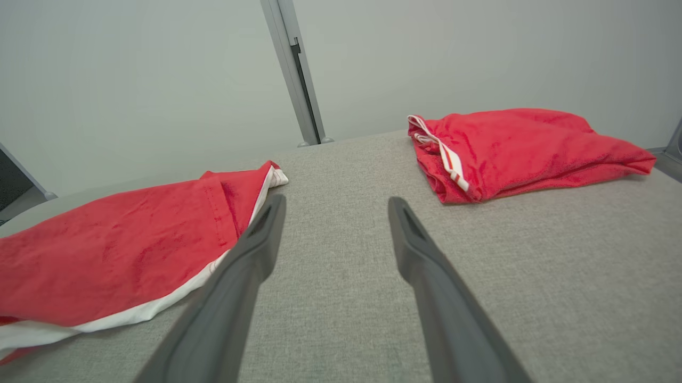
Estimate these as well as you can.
### Which is further into the scene, the spot at (259, 162) or the spot at (490, 252)?
the spot at (259, 162)

### Which is further into the scene, the spot at (289, 349) or the spot at (404, 67)?
the spot at (404, 67)

### Which is further into the scene, the spot at (160, 239) or the spot at (615, 234)?
the spot at (160, 239)

### What distance separates the spot at (154, 293) from the camera?
about 21.8 cm

